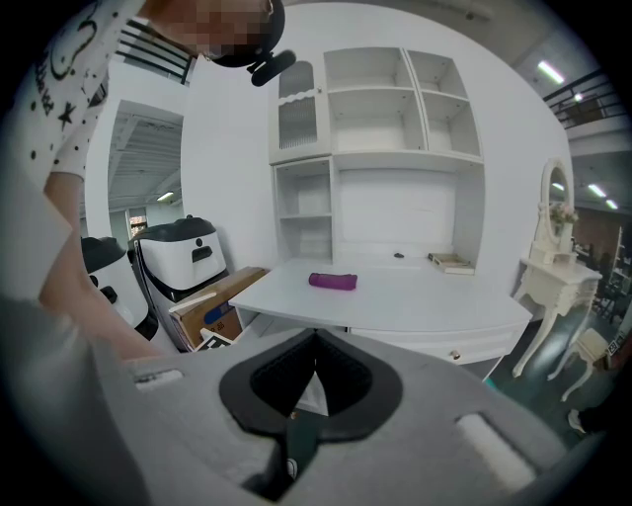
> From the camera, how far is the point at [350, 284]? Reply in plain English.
The camera is 19.1 inches from the point at [350, 284].
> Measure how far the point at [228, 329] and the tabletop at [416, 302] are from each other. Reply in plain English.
approx 33.5 inches
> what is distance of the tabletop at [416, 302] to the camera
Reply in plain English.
Maybe 15.2 inches.
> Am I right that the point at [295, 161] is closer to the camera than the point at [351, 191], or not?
yes
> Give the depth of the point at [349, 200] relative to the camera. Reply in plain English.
Its depth is about 31.6 inches.
